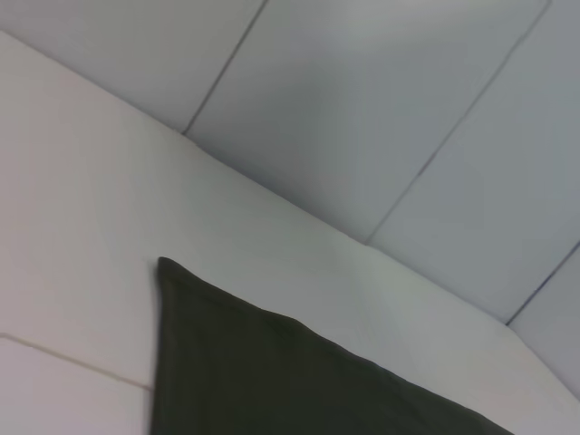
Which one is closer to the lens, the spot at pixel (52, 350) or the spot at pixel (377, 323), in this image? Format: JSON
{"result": "spot at pixel (52, 350)"}
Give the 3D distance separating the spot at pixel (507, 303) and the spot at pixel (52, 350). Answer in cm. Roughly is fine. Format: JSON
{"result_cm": 96}
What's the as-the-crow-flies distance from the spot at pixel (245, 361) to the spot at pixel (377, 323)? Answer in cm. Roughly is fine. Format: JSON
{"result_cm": 29}
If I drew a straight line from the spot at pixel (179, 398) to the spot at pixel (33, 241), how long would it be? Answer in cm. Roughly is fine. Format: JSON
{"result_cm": 15}
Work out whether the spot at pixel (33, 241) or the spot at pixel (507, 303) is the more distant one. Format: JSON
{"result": "spot at pixel (507, 303)"}
